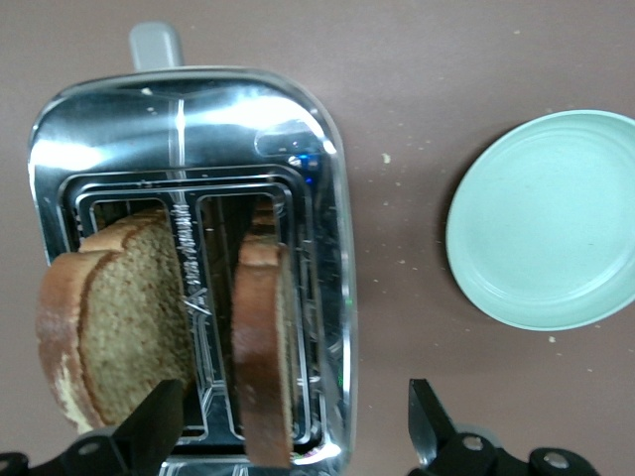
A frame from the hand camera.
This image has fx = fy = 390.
Is the slice at <113, 329> sitting left or right of the fingertips? Reply in plain English. The slice at <113, 329> lies to the gripper's left.
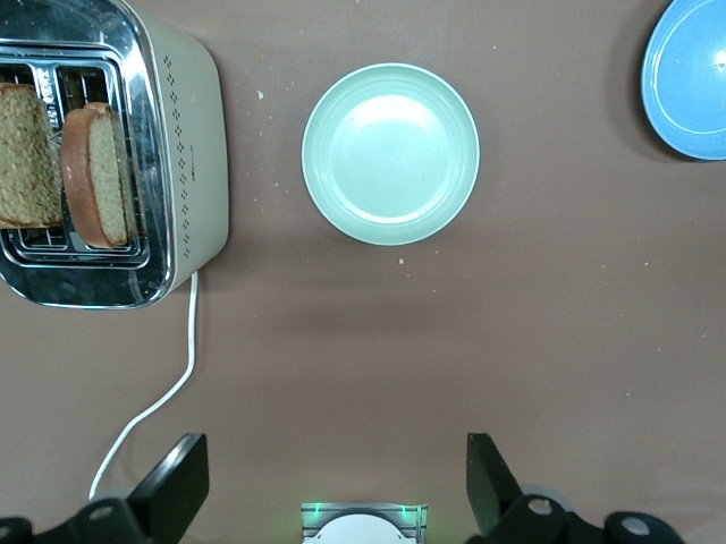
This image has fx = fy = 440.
Is the mint-green plate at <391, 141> sitting left or right of the fingertips? Reply in plain English. The mint-green plate lies to the gripper's right.
